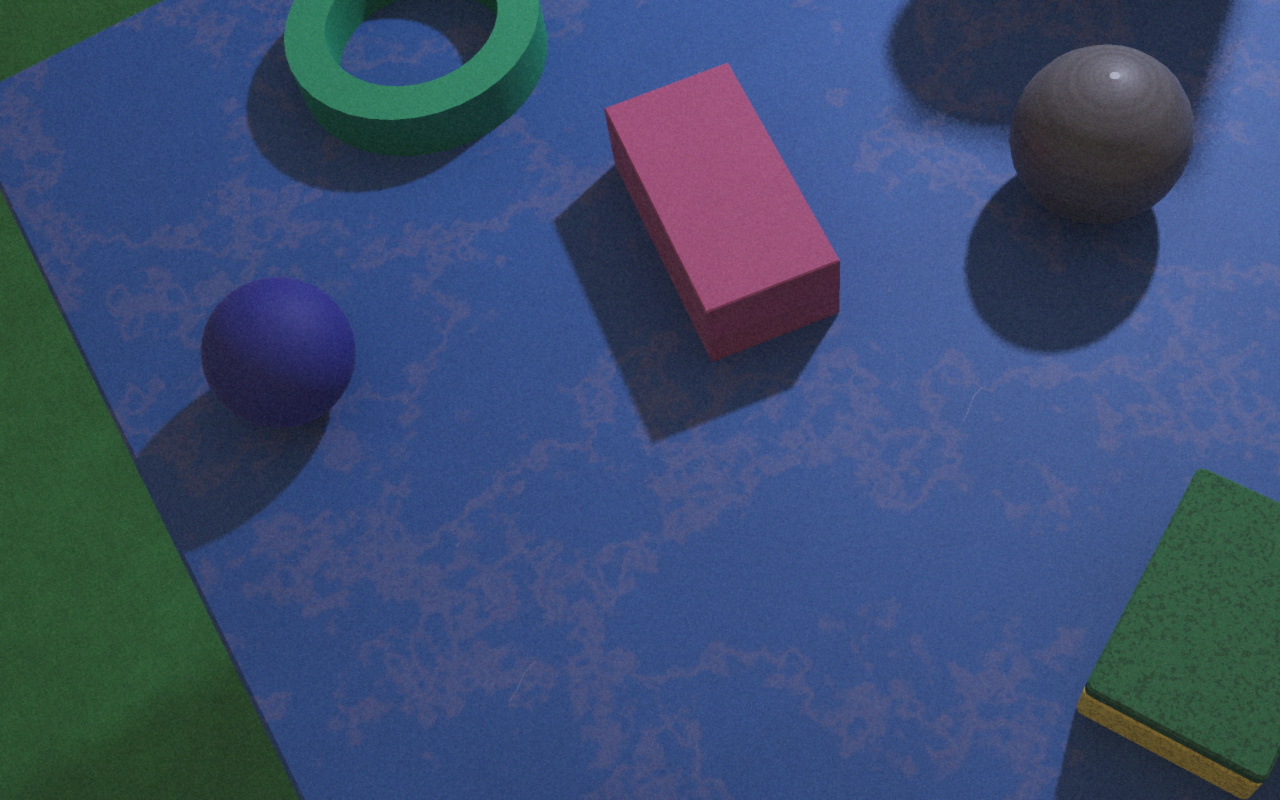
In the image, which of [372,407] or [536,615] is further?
[372,407]

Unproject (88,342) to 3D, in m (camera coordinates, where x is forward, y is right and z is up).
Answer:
(0.616, -0.225, 0.023)

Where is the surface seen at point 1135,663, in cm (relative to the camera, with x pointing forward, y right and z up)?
(47.9, 15.7, -8.4)

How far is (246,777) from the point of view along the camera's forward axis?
1281 millimetres

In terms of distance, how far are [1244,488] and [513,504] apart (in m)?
0.255

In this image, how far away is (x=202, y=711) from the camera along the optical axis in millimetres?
1315

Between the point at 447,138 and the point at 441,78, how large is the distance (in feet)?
0.082

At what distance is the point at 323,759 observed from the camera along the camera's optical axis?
20.43 inches

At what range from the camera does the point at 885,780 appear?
495 millimetres

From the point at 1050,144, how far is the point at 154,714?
1.027 meters

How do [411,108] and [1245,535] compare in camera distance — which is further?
[411,108]

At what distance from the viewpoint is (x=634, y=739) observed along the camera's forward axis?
0.511 m

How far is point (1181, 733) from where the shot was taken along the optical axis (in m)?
0.467

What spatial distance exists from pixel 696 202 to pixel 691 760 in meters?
0.207

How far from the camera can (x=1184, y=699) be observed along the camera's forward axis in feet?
1.548

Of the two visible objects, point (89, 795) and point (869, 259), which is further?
point (89, 795)

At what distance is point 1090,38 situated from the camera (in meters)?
0.637
